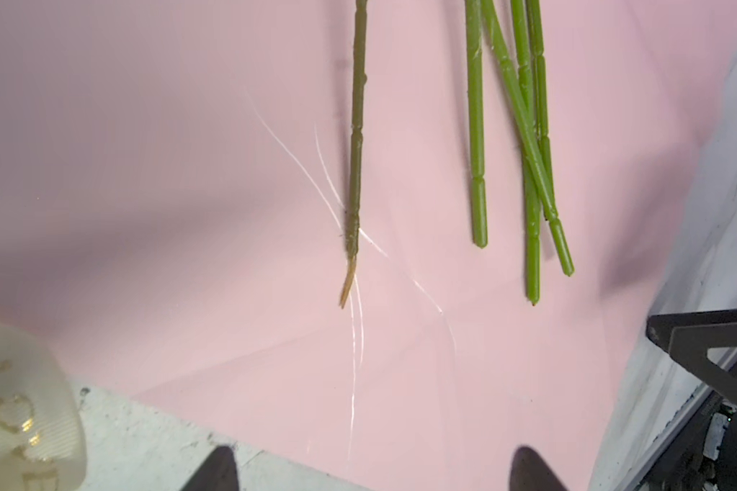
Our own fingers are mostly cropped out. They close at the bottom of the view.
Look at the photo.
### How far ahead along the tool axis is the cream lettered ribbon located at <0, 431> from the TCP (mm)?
17

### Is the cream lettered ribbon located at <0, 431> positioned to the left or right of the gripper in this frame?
left

